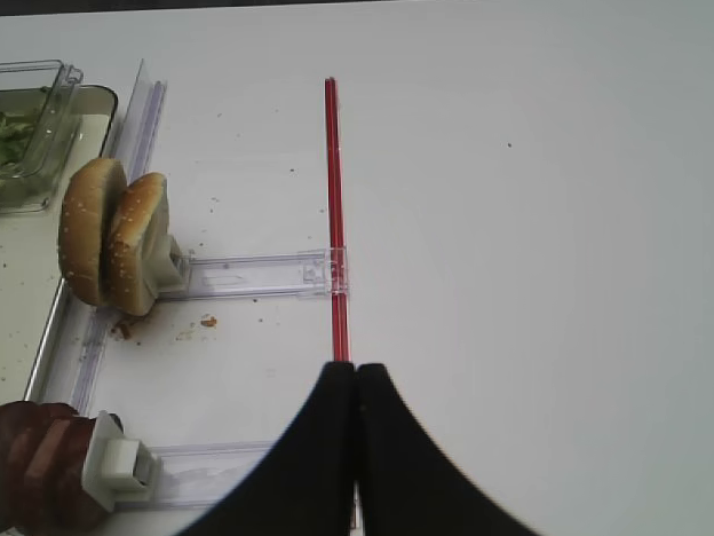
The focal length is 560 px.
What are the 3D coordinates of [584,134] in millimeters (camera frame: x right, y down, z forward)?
(191, -112, 470)

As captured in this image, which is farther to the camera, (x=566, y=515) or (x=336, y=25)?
(x=336, y=25)

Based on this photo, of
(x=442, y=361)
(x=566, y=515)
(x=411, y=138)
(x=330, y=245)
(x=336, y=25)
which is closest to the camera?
(x=566, y=515)

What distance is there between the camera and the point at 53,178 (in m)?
0.438

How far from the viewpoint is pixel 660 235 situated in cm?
40.6

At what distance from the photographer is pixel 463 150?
461 mm

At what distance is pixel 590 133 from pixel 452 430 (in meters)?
0.289

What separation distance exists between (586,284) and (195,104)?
0.359 meters

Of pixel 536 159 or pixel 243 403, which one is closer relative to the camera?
pixel 243 403

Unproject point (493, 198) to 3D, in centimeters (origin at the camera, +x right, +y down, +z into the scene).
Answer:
(10.5, -5.3, 43.0)

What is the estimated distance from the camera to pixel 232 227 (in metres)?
0.416

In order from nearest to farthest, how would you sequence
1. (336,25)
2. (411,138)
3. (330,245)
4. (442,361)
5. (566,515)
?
(566,515), (442,361), (330,245), (411,138), (336,25)

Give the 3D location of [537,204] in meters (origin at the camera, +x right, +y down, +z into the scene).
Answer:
(0.137, -0.049, 0.426)

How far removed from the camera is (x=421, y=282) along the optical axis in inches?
15.17

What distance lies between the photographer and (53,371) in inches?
13.91

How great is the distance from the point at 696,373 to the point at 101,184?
14.56 inches

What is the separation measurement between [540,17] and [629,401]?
1.328ft

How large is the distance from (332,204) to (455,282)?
11.4 centimetres

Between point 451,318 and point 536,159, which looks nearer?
point 451,318

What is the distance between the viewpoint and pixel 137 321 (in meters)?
0.372

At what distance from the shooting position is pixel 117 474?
10.89 inches

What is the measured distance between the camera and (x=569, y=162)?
0.451 m

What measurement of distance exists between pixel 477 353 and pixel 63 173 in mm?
352
